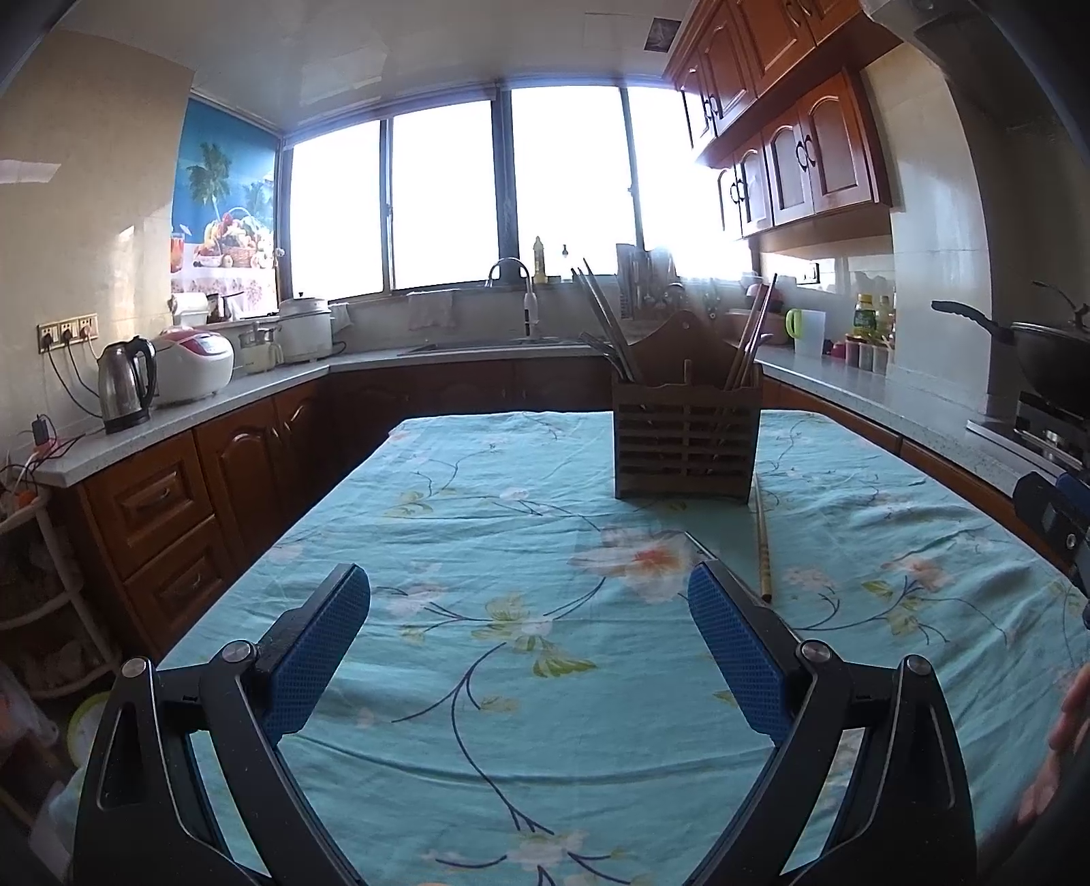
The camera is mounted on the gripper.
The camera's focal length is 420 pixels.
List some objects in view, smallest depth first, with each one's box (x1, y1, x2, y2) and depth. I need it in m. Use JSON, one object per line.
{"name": "floral blue tablecloth", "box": [165, 412, 1088, 886], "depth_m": 0.192}
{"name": "white rice cooker", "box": [153, 327, 234, 406], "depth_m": 0.884}
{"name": "green handled cup", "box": [785, 308, 826, 358], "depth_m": 1.136}
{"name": "white rice cooker", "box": [275, 297, 332, 363], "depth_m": 1.654}
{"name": "silver faucet", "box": [485, 256, 539, 339], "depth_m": 1.719}

